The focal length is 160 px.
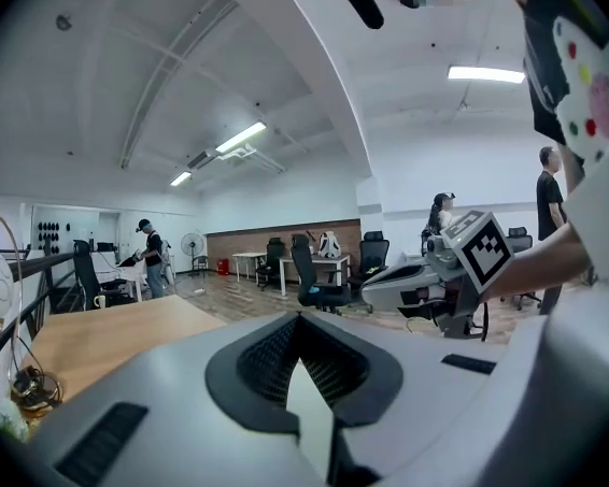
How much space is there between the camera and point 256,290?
3620mm

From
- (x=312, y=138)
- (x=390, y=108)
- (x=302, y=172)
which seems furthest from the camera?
(x=302, y=172)

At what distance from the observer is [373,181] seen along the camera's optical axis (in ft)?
8.942

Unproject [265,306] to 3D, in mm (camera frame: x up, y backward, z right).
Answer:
(-1110, -2697, -675)

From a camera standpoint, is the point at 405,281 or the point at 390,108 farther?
the point at 390,108

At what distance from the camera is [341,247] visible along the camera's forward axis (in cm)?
343.9

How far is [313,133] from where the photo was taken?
3.013 meters

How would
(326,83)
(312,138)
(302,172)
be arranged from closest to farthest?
(326,83) < (312,138) < (302,172)

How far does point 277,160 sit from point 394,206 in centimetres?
307.5

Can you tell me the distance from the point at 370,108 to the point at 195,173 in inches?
198.09

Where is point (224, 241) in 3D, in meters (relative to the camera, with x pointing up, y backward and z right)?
(0.051, -5.320, -2.800)

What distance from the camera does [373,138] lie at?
2735 mm

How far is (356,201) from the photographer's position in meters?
3.134

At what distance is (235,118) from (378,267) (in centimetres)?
385.0

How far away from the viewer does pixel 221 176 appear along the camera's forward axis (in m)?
4.681

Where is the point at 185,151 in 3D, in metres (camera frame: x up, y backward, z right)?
(2.385, -3.262, -3.120)

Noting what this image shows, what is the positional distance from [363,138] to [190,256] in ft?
21.316

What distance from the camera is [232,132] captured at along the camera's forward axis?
292.6cm

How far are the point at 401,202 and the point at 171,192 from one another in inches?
272.35

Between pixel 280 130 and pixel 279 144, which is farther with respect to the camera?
pixel 279 144

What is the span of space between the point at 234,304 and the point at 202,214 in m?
4.634

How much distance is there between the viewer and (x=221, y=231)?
5.223 meters

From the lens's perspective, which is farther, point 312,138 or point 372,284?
point 312,138
